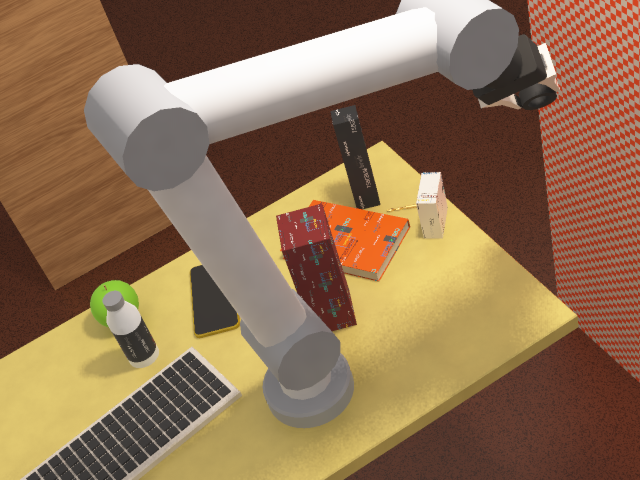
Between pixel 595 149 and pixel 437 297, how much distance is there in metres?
0.545

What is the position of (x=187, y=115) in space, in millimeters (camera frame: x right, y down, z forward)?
(-138, -129, 1098)

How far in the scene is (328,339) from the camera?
1.417m

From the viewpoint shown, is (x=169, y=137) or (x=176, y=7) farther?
(x=176, y=7)

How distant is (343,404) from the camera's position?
1500 mm

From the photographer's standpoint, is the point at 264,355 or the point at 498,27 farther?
the point at 264,355

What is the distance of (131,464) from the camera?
1.509 metres

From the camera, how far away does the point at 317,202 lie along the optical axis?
5.880 ft

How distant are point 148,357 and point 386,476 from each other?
2.786ft

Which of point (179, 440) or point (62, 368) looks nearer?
point (179, 440)

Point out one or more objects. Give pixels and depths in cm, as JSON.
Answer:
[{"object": "box", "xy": [432, 205], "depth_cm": 164.7}, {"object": "phone", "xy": [210, 306], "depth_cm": 169.9}]

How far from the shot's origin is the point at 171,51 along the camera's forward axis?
3.648 m

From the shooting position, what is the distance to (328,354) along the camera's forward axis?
1434 mm

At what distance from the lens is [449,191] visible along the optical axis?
2870 millimetres

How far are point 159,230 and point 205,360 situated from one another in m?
1.444

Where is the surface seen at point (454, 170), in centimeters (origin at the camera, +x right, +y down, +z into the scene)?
(37.1, -19.2, 292.2)

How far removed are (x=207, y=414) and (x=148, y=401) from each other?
100mm

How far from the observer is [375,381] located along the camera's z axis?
153.4 cm
